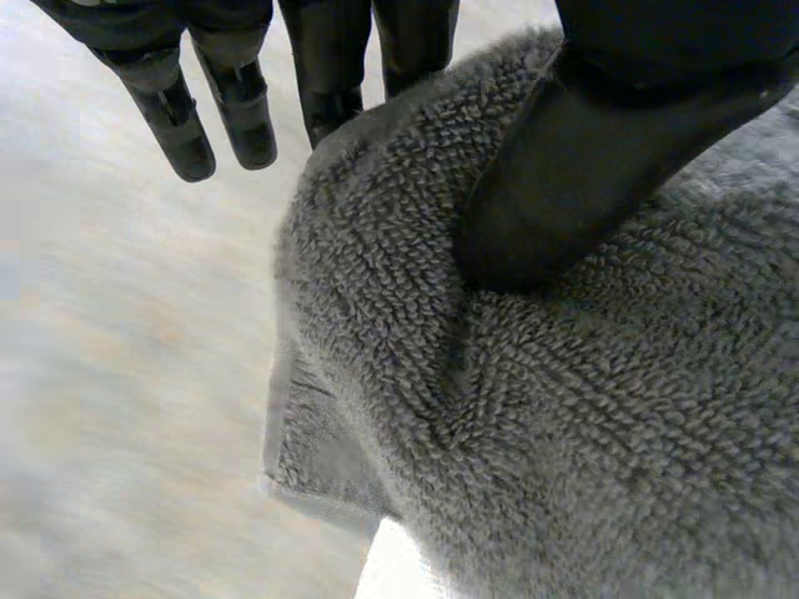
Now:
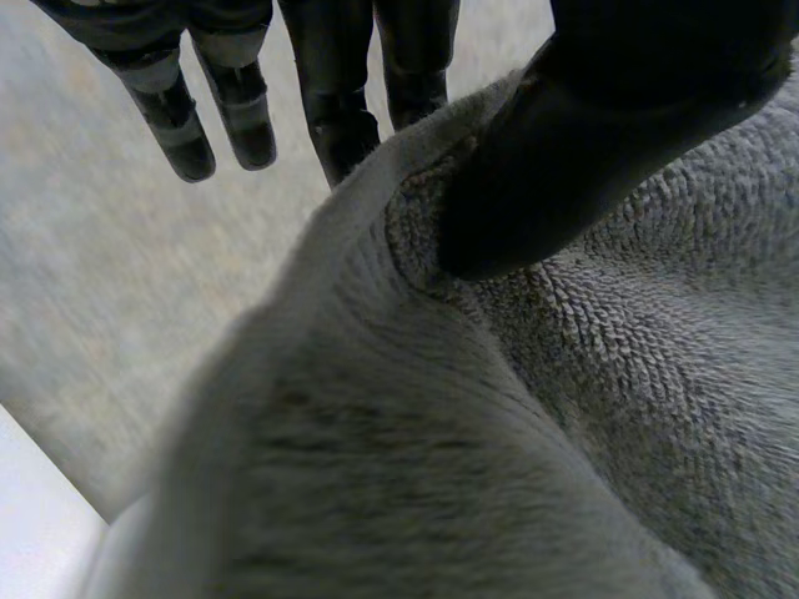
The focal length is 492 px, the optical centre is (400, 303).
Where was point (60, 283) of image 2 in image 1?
[138, 564]
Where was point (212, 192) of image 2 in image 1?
[264, 408]
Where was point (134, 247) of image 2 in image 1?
[201, 496]
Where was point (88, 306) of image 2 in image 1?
[171, 578]
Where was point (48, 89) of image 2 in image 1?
[78, 369]
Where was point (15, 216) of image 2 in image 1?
[77, 510]
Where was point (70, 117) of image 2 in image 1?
[105, 388]
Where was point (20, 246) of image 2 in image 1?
[89, 540]
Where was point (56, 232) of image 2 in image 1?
[121, 511]
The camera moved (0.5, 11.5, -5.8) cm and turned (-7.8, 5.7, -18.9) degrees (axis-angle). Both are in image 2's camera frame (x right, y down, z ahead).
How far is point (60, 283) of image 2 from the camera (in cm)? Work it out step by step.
In image 1: (138, 564)
Lens distortion: small
Corrected for the turn = (138, 564) rotated by (7.8, -5.7, 18.9) degrees = (25, 393)
Shift in y = 393 - 283 = 110 px
Pixels from centre = 393 - 303 = 90 px
Depth = (focal length * move down - pixels from centre * move ahead) / shift = (492 * 11.5 - 90 * (-5.8)) / 110 = (5658 - (-522)) / 110 = 6180 / 110 = 56.2 cm
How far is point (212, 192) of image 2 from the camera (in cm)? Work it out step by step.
In image 1: (264, 408)
Lens distortion: small
Corrected for the turn = (264, 408) rotated by (7.8, -5.7, 18.9) degrees = (196, 285)
Shift in y = 285 - 192 = 93 px
Pixels from centre = 285 - 303 = -18 px
Depth = (focal length * move down - pixels from centre * move ahead) / shift = (492 * 11.5 - (-18) * (-5.8)) / 93 = (5658 - 104.4) / 93 = 5553.6 / 93 = 59.7 cm
